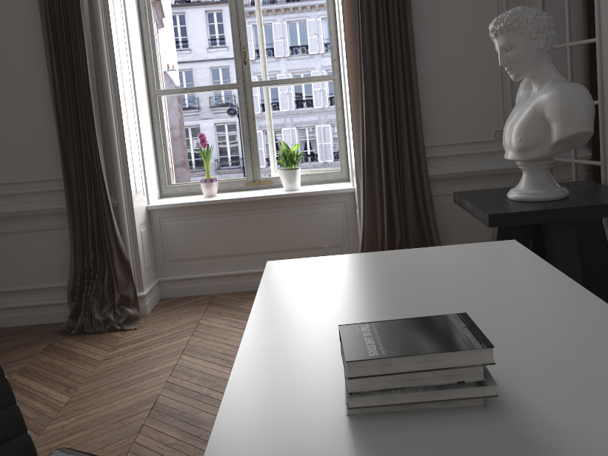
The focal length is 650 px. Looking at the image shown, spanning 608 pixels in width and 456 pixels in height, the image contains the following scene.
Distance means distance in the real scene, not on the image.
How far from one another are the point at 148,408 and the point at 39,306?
1.80 m

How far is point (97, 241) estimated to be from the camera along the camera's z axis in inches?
168

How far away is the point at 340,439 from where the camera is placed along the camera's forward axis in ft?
3.59

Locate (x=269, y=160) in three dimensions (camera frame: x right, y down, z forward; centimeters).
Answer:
(-42, -81, 783)

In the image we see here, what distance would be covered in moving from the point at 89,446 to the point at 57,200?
2.06m

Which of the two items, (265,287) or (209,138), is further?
(209,138)

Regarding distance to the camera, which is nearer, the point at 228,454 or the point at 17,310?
the point at 228,454

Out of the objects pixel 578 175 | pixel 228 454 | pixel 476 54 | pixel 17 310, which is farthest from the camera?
pixel 17 310

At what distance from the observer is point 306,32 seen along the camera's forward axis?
7.53m

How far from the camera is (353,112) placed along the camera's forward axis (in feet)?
13.5

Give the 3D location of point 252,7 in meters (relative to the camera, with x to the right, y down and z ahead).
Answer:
(-0.60, -2.57, 7.50)

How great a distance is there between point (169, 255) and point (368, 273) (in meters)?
2.93

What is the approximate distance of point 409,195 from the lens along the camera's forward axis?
4.17 meters

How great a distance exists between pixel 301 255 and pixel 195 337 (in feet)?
3.70

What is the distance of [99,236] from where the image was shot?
14.0 ft

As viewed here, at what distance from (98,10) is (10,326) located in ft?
7.11

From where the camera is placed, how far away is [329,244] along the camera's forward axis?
15.5 ft

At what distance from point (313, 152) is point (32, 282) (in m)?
4.05

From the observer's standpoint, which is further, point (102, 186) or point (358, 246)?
point (358, 246)

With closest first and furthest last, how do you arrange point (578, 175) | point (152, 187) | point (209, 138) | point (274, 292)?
1. point (274, 292)
2. point (578, 175)
3. point (152, 187)
4. point (209, 138)

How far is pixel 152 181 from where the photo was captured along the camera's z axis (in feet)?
15.8

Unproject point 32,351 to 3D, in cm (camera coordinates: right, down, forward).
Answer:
(-160, 72, 397)

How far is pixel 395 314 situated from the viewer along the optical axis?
1.68m
